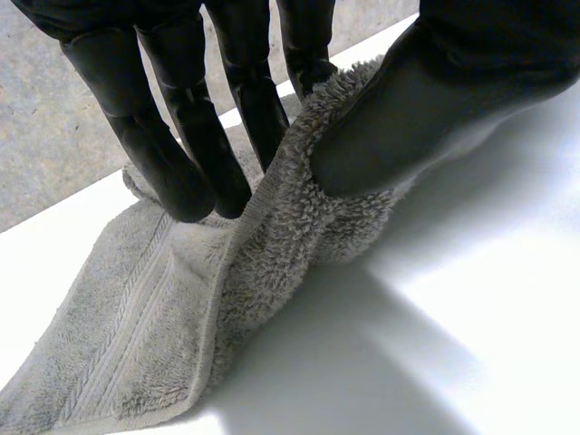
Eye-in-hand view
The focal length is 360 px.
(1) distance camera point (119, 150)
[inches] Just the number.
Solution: 26.7
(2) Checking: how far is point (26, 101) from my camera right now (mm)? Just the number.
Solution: 592
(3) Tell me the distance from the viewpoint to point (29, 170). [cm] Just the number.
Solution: 62.1
